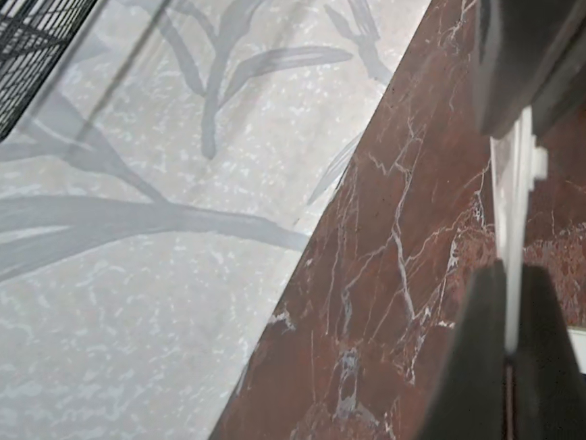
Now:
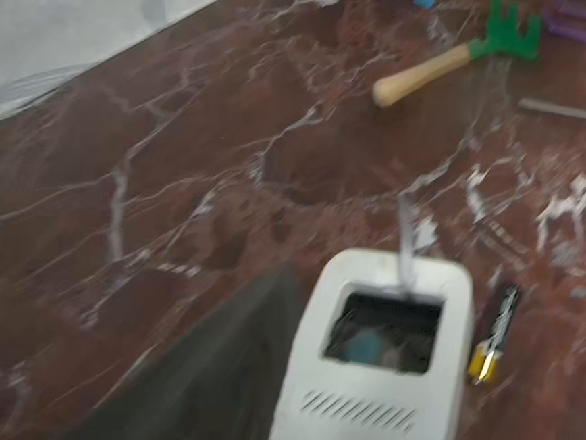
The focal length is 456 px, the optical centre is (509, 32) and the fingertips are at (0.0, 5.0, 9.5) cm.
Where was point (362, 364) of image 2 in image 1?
out of view
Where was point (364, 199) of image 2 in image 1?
[576, 228]
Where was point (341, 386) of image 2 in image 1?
out of view
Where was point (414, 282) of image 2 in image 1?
out of view
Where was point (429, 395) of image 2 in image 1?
out of view
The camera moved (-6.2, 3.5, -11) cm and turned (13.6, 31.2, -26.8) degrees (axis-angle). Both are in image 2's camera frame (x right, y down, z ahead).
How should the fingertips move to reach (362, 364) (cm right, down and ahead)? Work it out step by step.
Same point in image 1: out of view, so can't triangulate
Depth by eye ≈ 22.7 cm
Right of the camera ≈ -7.4 cm
Down from the camera ≈ 15.5 cm
Offset = (right, down, depth) − fingertips = (-7.4, 15.5, 22.7) − (0.0, 5.0, 9.5) = (-7.4, 10.5, 13.2) cm
Between the fingers? no
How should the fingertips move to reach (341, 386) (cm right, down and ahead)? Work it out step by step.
Same point in image 1: out of view, so can't triangulate
Depth by eye ≈ 21.6 cm
Right of the camera ≈ -8.0 cm
Down from the camera ≈ 15.8 cm
Offset = (right, down, depth) − fingertips = (-8.0, 15.8, 21.6) − (0.0, 5.0, 9.5) = (-8.0, 10.8, 12.1) cm
Between the fingers? no
